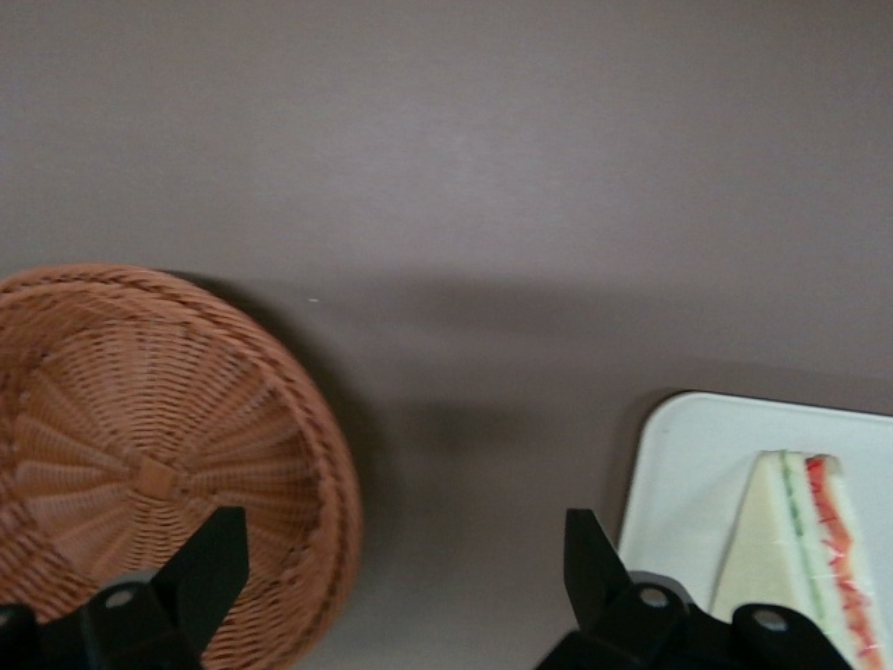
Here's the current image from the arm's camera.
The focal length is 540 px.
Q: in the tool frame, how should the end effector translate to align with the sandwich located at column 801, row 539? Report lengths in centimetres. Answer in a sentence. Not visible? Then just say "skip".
Along its own axes, the gripper should go toward the sandwich located at column 801, row 539 by 22.4 cm right and 9.1 cm down.
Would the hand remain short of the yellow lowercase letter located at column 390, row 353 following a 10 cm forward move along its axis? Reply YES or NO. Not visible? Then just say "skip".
skip
